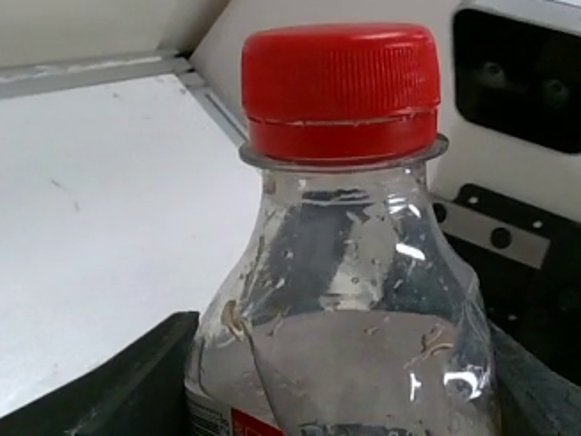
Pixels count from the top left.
the point at x=226, y=397 depth (from camera) ... 11cm
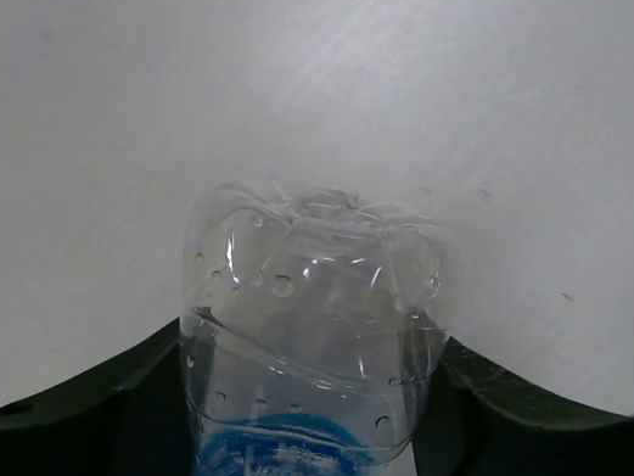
the point at x=99, y=200 depth (from camera) ... 17cm
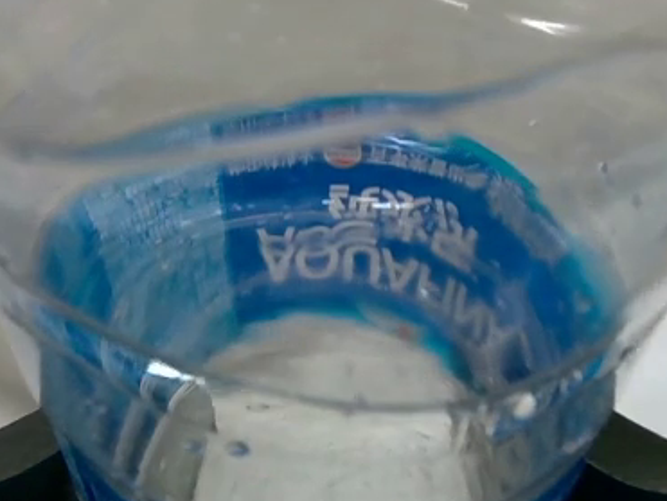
the point at x=533, y=54 depth (from camera) ... 67cm
